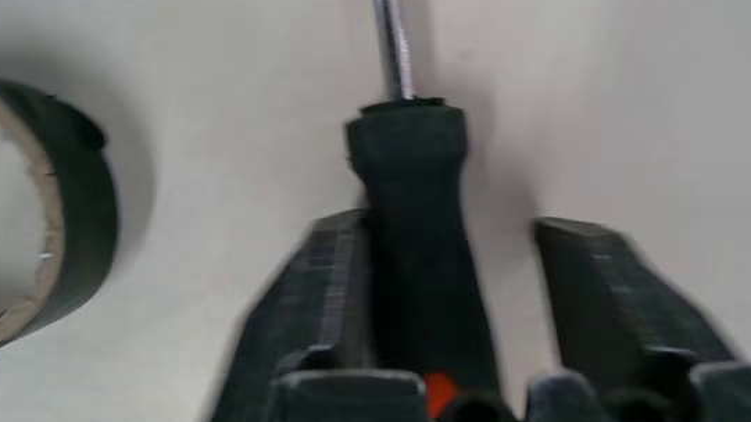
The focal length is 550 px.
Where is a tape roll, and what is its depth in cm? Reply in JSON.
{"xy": [60, 145], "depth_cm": 9.1}
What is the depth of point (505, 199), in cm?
10.8
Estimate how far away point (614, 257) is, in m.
0.081
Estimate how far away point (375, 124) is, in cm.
9.5
